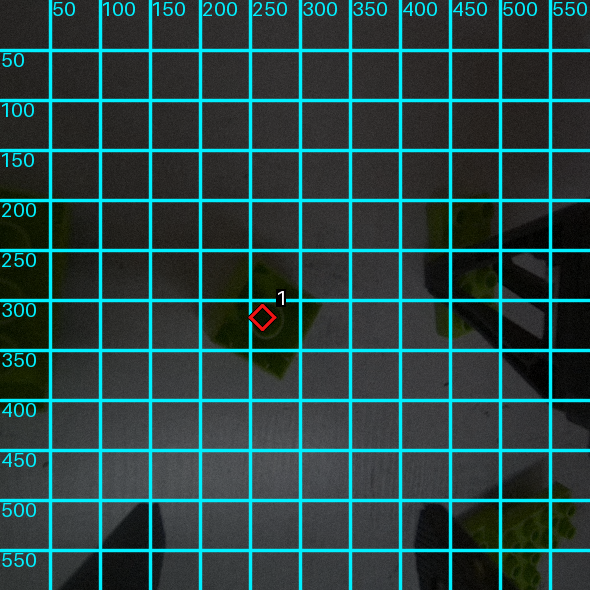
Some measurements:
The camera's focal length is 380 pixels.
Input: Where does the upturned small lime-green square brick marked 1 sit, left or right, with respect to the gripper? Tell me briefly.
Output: That's left.
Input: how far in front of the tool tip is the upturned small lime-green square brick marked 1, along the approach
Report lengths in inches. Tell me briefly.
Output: Something like 2.4 in.
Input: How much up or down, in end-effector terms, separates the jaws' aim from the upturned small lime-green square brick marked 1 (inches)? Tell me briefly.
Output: A correction of 0.9 in up.
